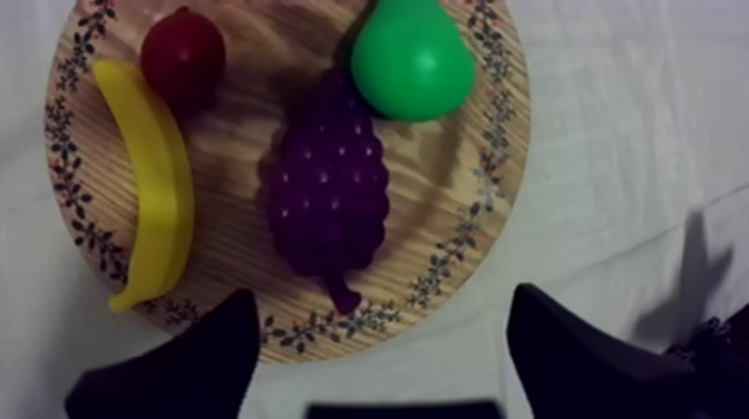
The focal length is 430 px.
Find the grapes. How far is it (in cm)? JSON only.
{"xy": [329, 184], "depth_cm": 22.2}
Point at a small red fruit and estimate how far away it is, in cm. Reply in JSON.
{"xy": [181, 57], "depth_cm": 19.7}
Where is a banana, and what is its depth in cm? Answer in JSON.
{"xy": [152, 184], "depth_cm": 21.2}
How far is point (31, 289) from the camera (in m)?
0.242
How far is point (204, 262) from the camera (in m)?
0.262
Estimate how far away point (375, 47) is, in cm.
21.2
